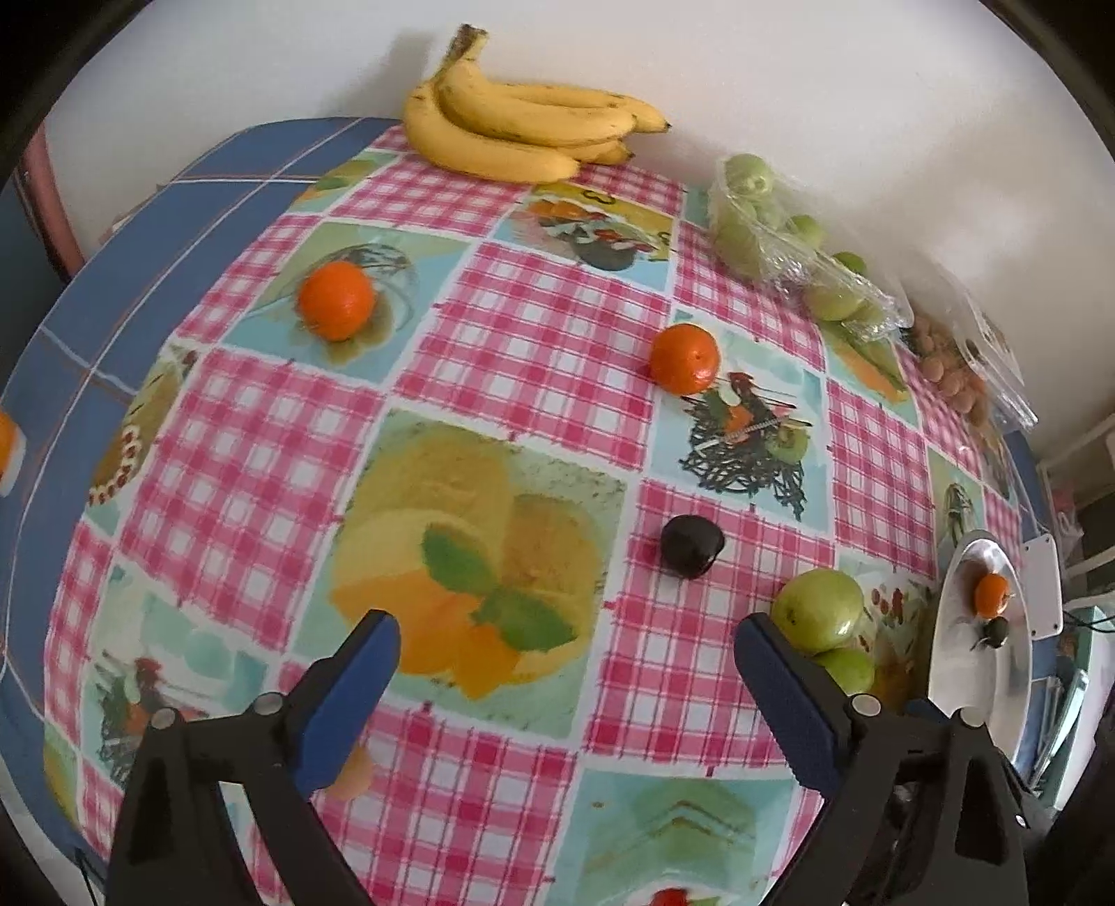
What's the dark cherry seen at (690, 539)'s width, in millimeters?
Around 26 mm, I'd say.
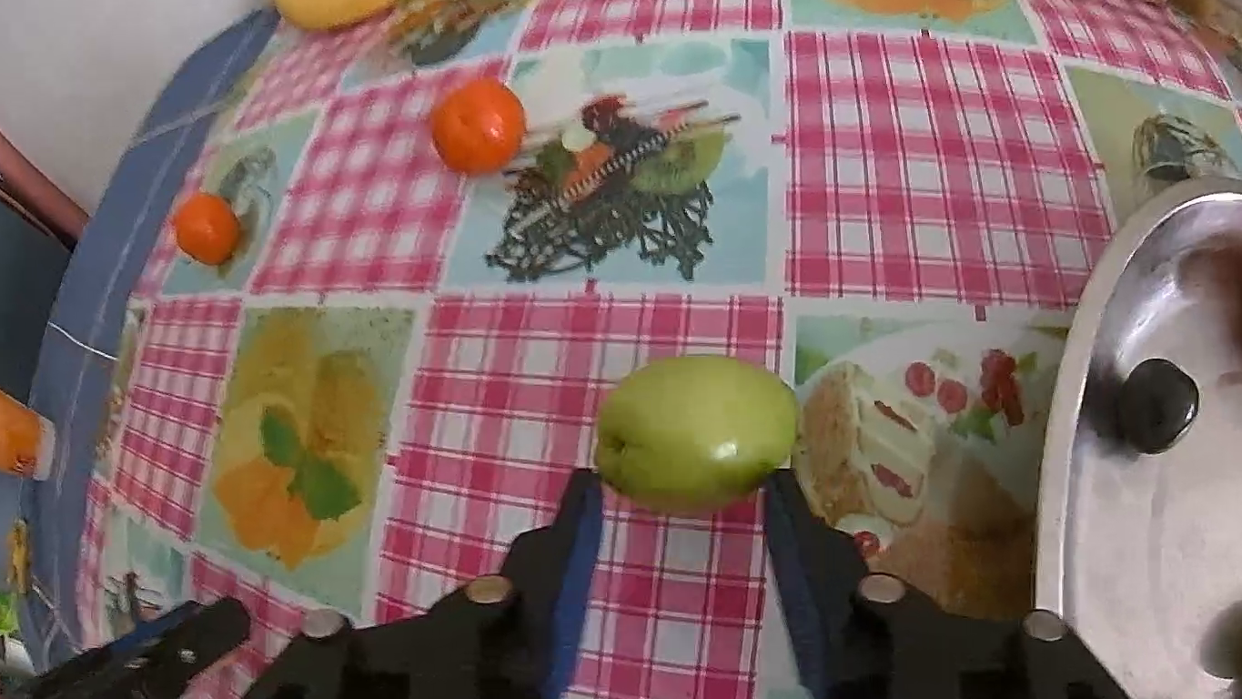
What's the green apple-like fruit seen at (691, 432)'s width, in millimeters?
Around 43 mm, I'd say.
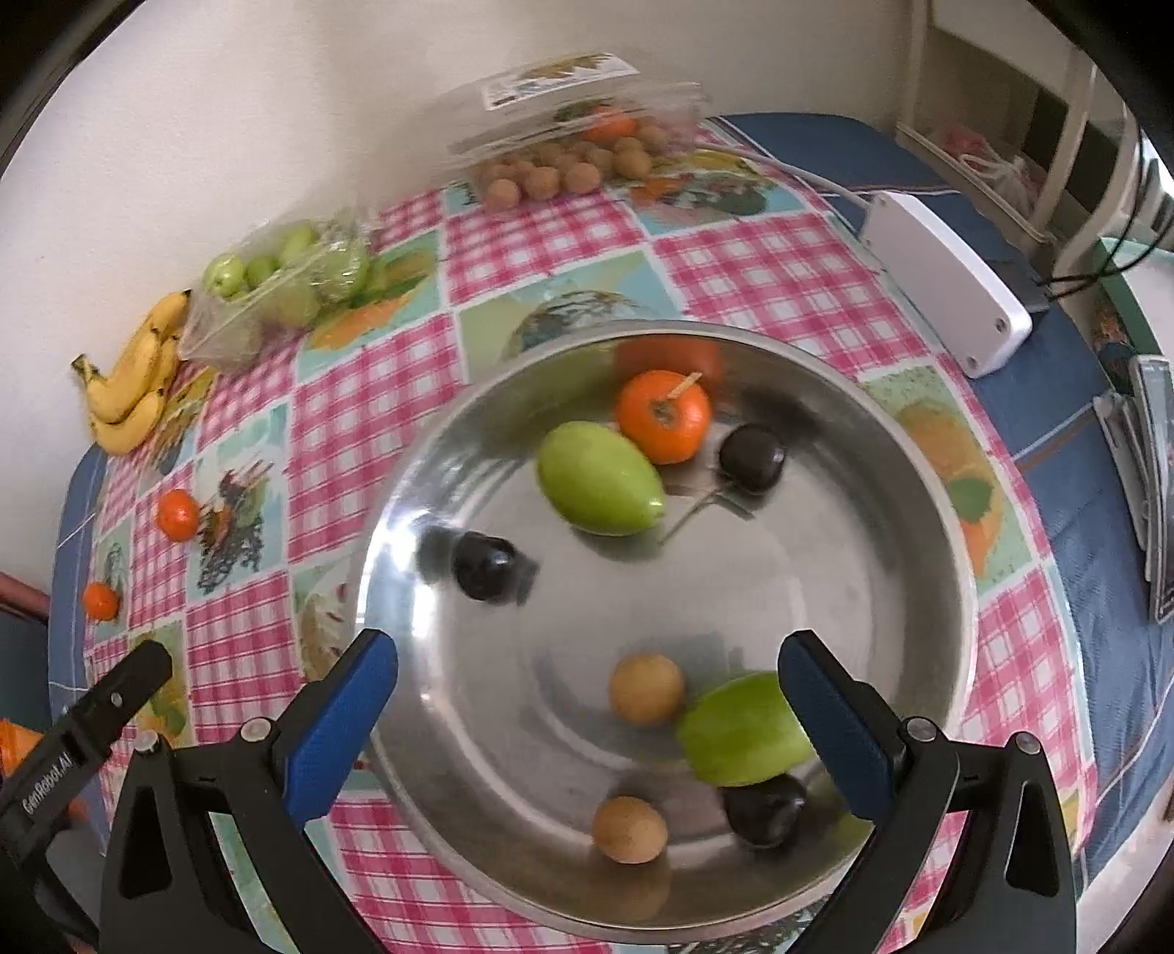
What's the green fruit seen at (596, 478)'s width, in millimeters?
Around 49 mm, I'd say.
